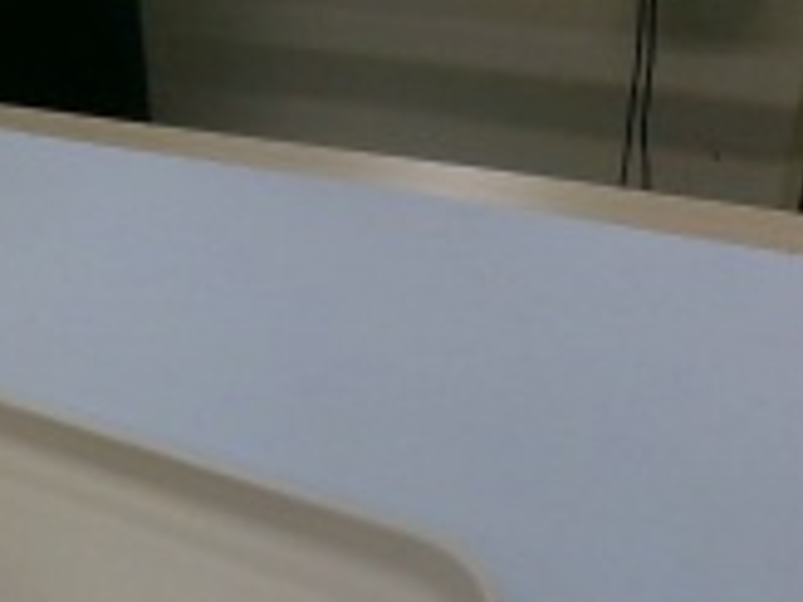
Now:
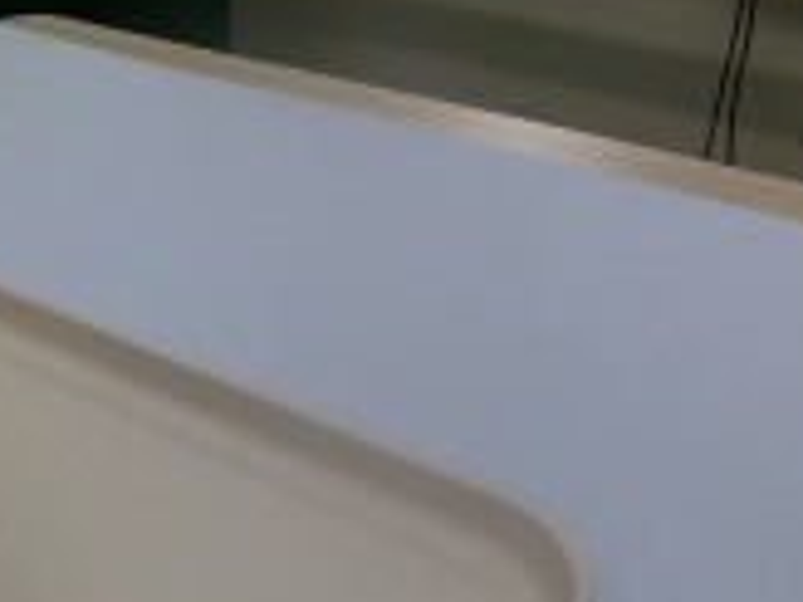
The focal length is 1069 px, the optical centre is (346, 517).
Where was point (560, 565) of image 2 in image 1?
[473, 591]
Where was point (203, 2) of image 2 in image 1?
[121, 72]
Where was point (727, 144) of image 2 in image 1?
[642, 166]
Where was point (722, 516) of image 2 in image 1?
[631, 528]
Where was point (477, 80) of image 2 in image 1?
[395, 125]
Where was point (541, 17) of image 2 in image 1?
[450, 59]
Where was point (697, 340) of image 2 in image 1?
[601, 360]
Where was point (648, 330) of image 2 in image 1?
[553, 355]
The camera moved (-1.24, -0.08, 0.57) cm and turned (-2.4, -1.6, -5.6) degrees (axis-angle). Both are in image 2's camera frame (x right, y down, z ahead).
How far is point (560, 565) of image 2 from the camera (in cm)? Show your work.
Same point in image 1: (473, 591)
Lens distortion: small
Corrected for the turn = (473, 591) rotated by (2.4, 1.6, 5.6) degrees = (497, 560)
Parallax in x = 497 − 560 = -63 px
Pixels from centre = 497 − 346 = 151 px
Depth = (focal length × move right − pixels from centre × move ahead) / parallax = (1069 × (-1.24) − 151 × 0.57) / (-63) = (-1325.56 − 86.07) / (-63) = -1411.63 / (-63) = 22.4 cm
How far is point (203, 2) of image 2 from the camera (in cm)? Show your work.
Same point in image 1: (121, 72)
Lens distortion: small
Corrected for the turn = (121, 72) rotated by (2.4, 1.6, 5.6) degrees = (195, 2)
Parallax in x = 195 − 203 = -8 px, too small to triangulate
Estimated depth ≈ 133.4 cm
